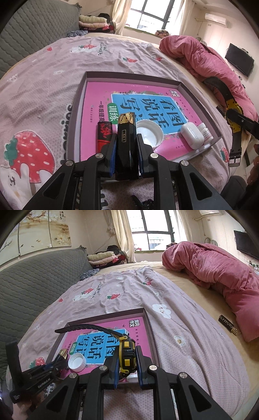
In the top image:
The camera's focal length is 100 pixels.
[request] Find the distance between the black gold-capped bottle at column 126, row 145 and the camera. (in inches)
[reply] 4.0 inches.
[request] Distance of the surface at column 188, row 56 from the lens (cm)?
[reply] The depth is 63.9 centimeters.
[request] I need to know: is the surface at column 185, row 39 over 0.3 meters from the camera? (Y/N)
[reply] Y
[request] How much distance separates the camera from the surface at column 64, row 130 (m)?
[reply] Somewhere near 0.137 meters.
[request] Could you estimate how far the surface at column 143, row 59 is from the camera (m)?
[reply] Estimated at 0.468 meters.
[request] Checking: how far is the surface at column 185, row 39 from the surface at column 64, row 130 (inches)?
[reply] Roughly 39.3 inches.
